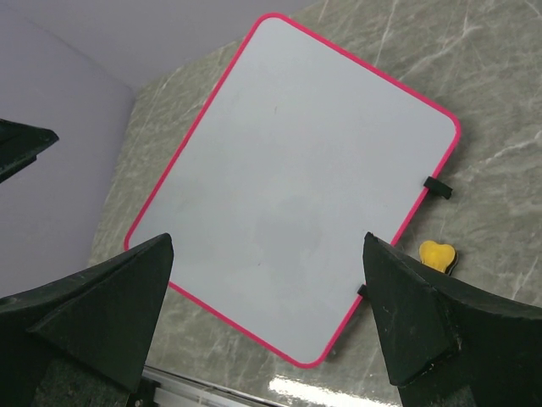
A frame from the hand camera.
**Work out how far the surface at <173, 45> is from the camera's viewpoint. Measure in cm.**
That's 82.4 centimeters.

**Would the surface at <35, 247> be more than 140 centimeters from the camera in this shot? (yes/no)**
No.

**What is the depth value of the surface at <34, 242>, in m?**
Approximately 0.756 meters.

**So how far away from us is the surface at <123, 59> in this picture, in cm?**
The camera is 89.6 centimeters from the surface at <123, 59>.

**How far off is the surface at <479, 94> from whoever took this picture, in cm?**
That's 41.5 centimeters.

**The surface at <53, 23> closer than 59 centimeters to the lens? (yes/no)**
No.

